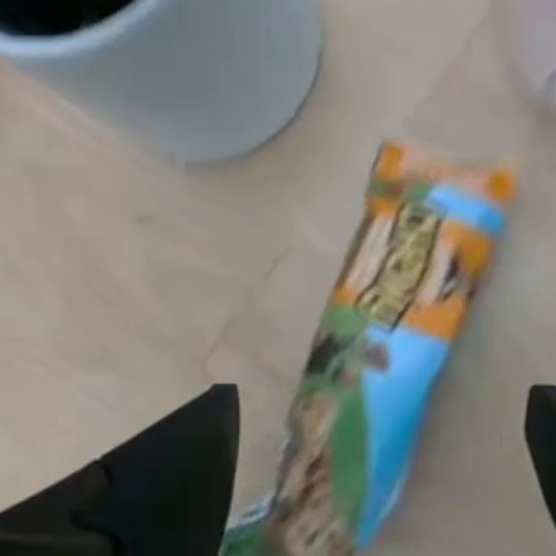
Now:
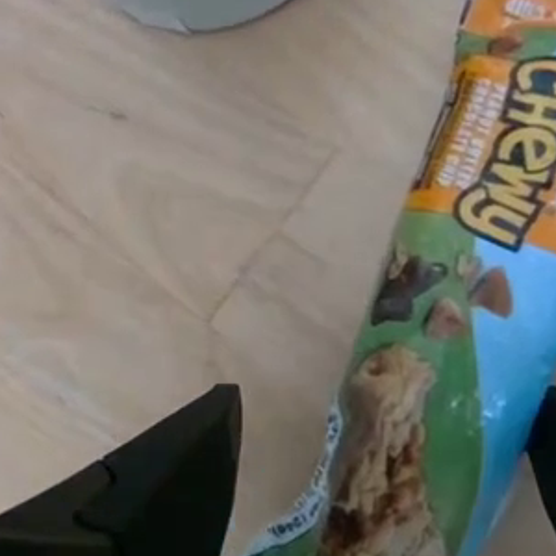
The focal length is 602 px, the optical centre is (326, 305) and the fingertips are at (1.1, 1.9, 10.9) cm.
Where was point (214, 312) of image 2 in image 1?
[206, 358]
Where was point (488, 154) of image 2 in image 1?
[379, 267]
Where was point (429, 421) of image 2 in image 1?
[333, 440]
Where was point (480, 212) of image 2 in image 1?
[372, 306]
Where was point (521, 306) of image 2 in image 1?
[395, 366]
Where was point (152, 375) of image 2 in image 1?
[164, 401]
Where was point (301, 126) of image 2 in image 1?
[268, 230]
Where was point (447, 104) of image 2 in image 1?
[359, 228]
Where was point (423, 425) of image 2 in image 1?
[330, 442]
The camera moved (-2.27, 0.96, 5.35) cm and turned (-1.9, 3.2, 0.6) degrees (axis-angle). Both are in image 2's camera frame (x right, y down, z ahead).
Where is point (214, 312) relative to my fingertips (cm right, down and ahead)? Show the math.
In image 1: (206, 358)
Lens distortion: small
With the camera's turn undone = (206, 358) rotated by (1.9, -3.2, -0.6) degrees = (171, 340)
Shift in x = 171 - 214 = -43 px
Pixels from centre = 171 - 326 = -155 px
Depth = (focal length * move right - pixels from centre * move ahead) / shift = (602 * (-2.27) - (-155) * 5.35) / (-43) = (-1366.54 - (-829.25)) / (-43) = -537.29 / (-43) = 12.5 cm
Right of the camera = (x - centre x) * depth / focal length = (214 - 326) * 12.5 / 602 = -2.3 cm
Down from the camera = (y - centre y) * depth / focal length = (312 - 305) * 12.5 / 602 = 0.1 cm
Offset = (right, down, depth) - fingertips = (-2.3, 0.1, 12.5) - (1.1, 1.9, 10.9) = (-3.4, -1.8, 1.6) cm
Is that point where the fingertips would close? no
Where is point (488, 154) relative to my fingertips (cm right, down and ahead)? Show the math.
In image 1: (379, 267)
Lens distortion: small
With the camera's turn undone = (379, 267) rotated by (1.9, -3.2, -0.6) degrees = (345, 247)
Shift in x = 345 - 488 = -143 px
Pixels from centre = 345 - 326 = 19 px
Depth = (focal length * move right - pixels from centre * move ahead) / shift = (602 * (-2.27) - 19 * 5.35) / (-143) = (-1366.54 - 101.65) / (-143) = -1468.19 / (-143) = 10.3 cm
Right of the camera = (x - centre x) * depth / focal length = (488 - 326) * 10.3 / 602 = 2.8 cm
Down from the camera = (y - centre y) * depth / focal length = (154 - 305) * 10.3 / 602 = -2.6 cm
Offset = (right, down, depth) - fingertips = (2.8, -2.6, 10.3) - (1.1, 1.9, 10.9) = (1.7, -4.5, -0.6) cm
Is that point where the fingertips would close? no
